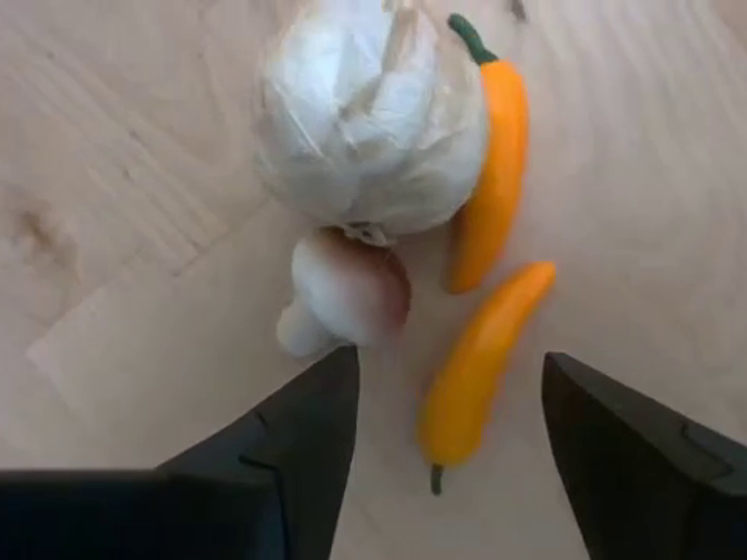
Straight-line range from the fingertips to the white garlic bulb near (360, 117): 5.8 cm.
